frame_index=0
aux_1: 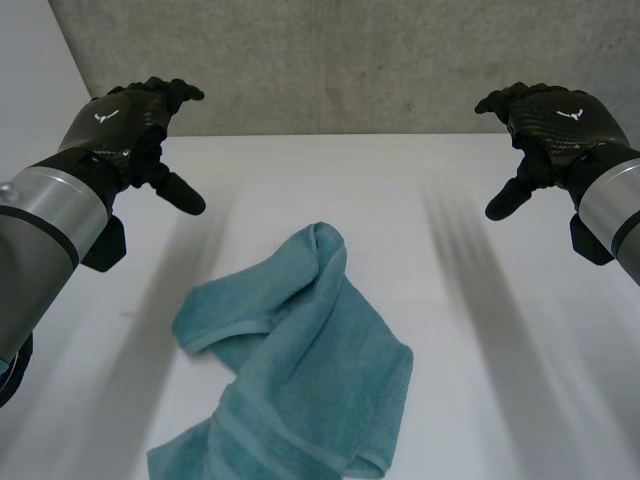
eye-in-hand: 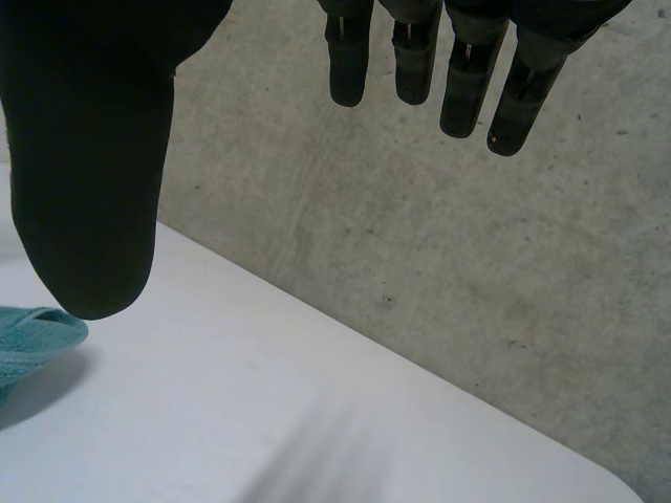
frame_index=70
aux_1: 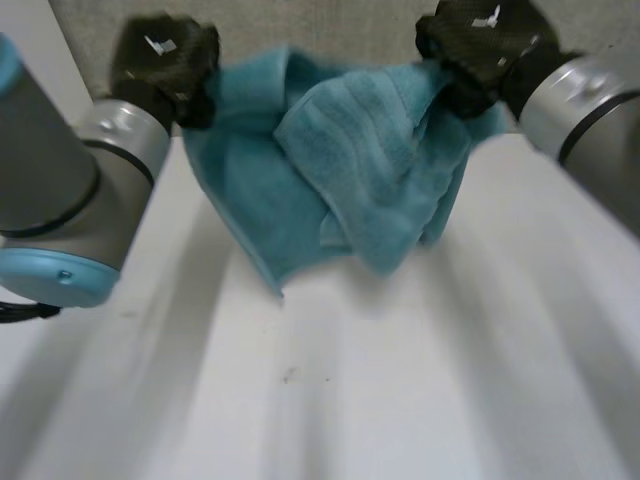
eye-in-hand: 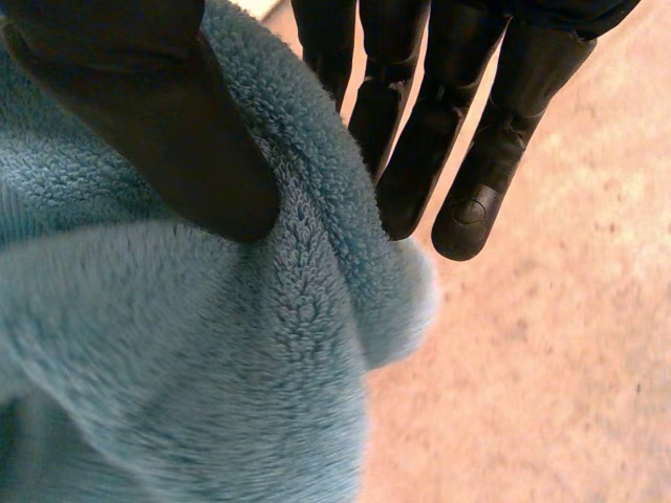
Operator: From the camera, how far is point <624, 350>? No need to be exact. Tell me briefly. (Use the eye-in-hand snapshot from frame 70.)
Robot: The camera depth at point <624, 350> is 20 inches.
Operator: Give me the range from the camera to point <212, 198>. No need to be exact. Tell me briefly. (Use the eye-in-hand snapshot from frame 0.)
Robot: The distance from the camera to point <212, 198> is 31 inches.
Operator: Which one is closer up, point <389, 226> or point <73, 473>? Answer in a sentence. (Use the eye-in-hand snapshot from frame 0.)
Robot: Of point <73, 473> and point <389, 226>, the one nearer the lens is point <73, 473>.
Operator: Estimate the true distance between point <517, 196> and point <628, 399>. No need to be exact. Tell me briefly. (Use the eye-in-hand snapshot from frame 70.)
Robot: Going straight from point <517, 196> to point <628, 399> covers 12 inches.
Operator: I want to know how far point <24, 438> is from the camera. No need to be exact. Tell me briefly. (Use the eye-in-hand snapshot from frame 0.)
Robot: The picture puts point <24, 438> at a depth of 12 inches.
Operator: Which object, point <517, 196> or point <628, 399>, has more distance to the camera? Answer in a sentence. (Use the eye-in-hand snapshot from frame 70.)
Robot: Comparing point <628, 399> and point <517, 196>, the more distant object is point <517, 196>.
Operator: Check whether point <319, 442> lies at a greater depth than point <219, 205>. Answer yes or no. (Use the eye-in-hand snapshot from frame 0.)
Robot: No.
